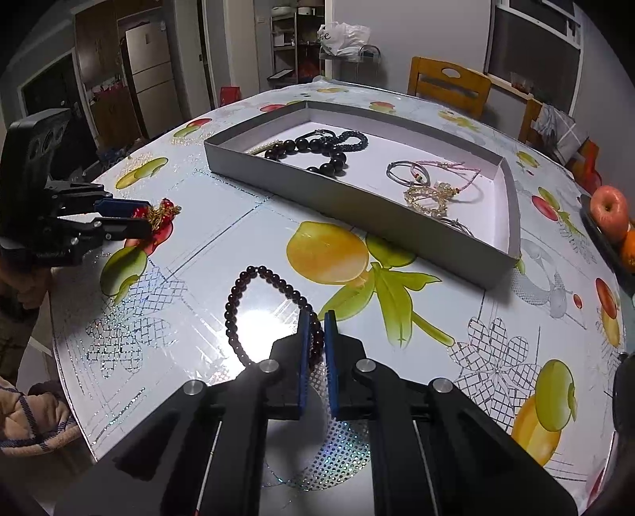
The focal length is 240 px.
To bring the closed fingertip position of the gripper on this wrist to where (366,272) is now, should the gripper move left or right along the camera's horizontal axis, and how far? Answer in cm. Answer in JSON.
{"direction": "right", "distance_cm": 3.2}

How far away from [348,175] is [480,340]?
0.609 ft

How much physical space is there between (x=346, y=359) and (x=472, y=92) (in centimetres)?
131.7

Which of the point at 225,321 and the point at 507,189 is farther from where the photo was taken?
the point at 507,189

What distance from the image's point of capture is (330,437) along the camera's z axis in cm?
9.2

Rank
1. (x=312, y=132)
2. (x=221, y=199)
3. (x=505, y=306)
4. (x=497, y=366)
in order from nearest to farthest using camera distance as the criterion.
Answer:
(x=497, y=366) → (x=505, y=306) → (x=221, y=199) → (x=312, y=132)

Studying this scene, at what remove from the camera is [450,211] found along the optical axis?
0.194m

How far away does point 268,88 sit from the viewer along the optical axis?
2.179 metres

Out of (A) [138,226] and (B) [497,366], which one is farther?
(A) [138,226]

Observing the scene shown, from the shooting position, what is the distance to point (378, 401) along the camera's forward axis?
0.063 meters

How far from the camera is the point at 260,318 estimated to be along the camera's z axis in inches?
5.29

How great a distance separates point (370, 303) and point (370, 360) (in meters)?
0.061

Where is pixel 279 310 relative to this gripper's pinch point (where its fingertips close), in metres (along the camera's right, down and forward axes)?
(-0.022, -0.008, 0.009)

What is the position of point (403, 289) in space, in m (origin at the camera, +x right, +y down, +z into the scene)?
(0.056, 0.018, 0.146)

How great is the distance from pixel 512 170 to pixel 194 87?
3.614 metres

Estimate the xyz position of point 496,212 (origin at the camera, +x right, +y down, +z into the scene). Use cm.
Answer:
(18.1, -4.8, 19.1)

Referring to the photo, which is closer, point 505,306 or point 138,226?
point 505,306

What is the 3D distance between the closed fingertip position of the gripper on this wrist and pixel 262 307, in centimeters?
3.4

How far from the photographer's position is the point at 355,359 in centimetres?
8.7

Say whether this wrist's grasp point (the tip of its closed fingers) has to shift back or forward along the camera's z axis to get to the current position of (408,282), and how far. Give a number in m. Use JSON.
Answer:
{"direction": "forward", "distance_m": 0.020}

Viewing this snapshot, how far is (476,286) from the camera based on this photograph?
14.5cm

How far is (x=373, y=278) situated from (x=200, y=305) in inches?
4.36

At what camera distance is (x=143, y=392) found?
0.099 m

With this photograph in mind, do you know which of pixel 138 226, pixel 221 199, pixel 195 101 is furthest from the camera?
pixel 195 101

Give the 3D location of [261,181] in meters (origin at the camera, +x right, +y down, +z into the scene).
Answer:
(-0.047, -0.069, 0.203)

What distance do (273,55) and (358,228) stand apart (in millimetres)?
2831

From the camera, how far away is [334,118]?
0.313 metres
